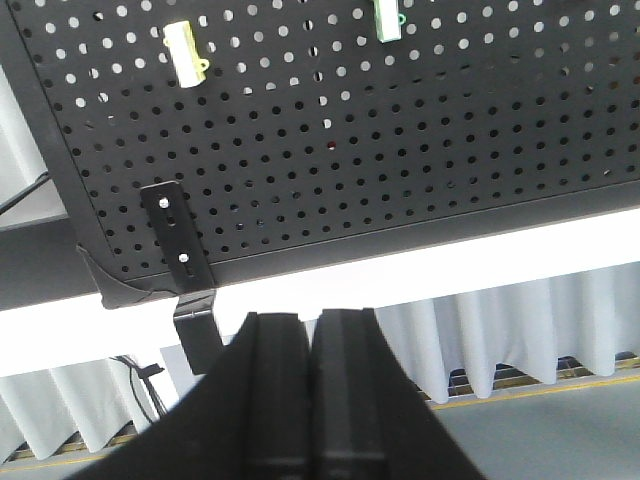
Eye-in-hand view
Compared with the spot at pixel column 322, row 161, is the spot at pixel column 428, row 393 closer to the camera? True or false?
false
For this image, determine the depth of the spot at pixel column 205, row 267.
385 mm
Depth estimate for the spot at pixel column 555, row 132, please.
347 mm
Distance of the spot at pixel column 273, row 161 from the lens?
353 mm
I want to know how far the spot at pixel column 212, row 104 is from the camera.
335 mm
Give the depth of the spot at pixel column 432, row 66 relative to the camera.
328 mm
